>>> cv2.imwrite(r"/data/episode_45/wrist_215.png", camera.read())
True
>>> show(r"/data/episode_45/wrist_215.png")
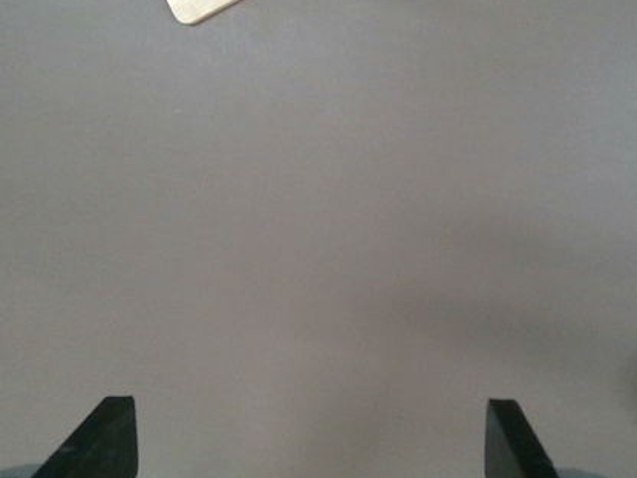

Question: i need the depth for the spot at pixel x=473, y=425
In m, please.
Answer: ~0.690 m

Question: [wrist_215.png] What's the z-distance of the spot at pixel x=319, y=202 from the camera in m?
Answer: ~0.654 m

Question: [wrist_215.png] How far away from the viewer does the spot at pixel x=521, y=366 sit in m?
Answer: ~0.671 m

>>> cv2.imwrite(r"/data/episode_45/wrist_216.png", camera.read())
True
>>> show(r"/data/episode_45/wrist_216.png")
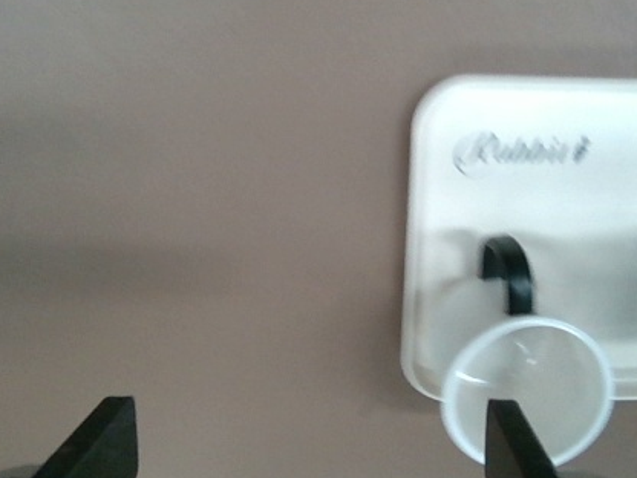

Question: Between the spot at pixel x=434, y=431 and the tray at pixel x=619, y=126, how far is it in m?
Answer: ~0.248 m

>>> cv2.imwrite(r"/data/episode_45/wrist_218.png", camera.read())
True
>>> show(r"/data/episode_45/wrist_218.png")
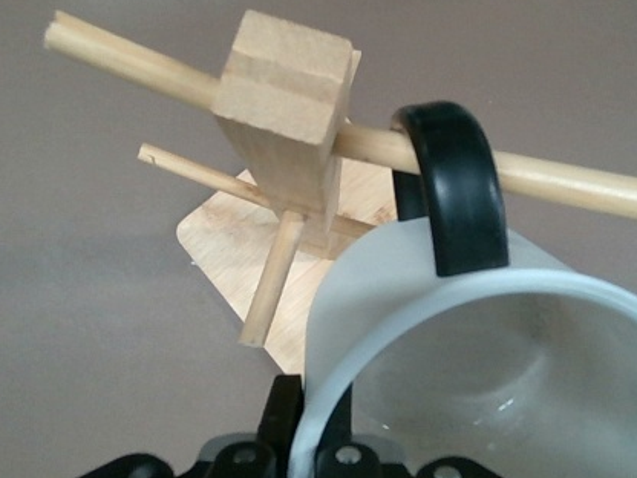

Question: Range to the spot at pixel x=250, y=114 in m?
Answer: ~0.135 m

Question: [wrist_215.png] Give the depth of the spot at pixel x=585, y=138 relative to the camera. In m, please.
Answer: ~0.615 m

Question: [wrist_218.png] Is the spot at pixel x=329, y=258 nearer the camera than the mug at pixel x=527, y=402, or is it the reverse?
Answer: the mug at pixel x=527, y=402

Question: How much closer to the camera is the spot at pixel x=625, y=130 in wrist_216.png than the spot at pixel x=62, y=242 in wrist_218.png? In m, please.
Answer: 0.095 m

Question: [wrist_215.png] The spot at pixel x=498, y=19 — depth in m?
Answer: ~0.599 m

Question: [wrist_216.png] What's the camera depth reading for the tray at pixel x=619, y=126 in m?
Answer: ~0.371 m

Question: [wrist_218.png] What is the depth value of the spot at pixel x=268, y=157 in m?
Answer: ~0.161 m

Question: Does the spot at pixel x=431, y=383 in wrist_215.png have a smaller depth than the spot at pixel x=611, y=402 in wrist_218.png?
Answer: nope

